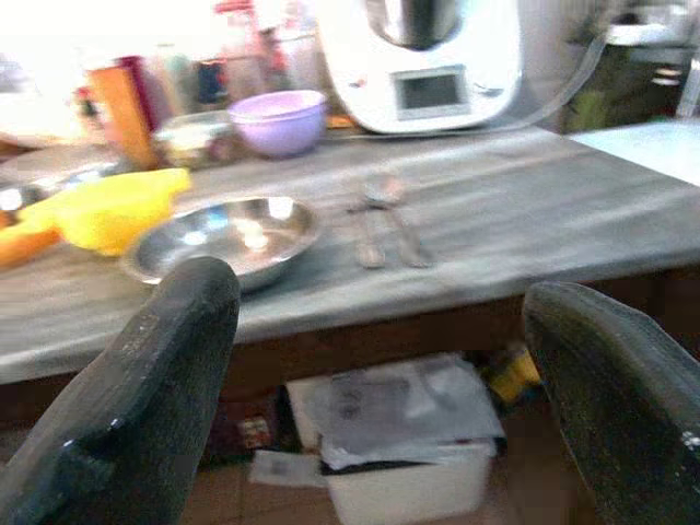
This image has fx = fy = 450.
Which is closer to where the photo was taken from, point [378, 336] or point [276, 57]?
Point [378, 336]
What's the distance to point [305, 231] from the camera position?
39.6 centimetres
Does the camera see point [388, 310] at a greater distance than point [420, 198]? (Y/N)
N
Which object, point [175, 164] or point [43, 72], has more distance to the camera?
Point [43, 72]
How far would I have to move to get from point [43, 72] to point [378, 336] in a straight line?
87.4 centimetres
